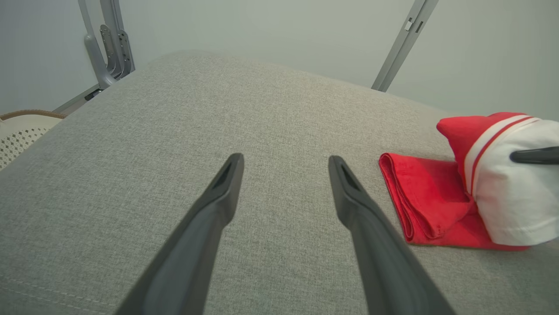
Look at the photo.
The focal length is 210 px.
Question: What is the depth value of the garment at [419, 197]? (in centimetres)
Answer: The garment at [419, 197] sits about 23.4 cm away.

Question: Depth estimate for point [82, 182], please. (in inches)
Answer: 7.7 in from the camera.

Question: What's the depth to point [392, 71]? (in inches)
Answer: Maybe 29.4 in.

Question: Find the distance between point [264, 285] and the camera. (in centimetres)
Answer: About 17.1 cm.

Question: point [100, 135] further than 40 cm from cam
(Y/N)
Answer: N

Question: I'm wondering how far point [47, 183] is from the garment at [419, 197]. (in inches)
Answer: Estimated: 14.7 in.

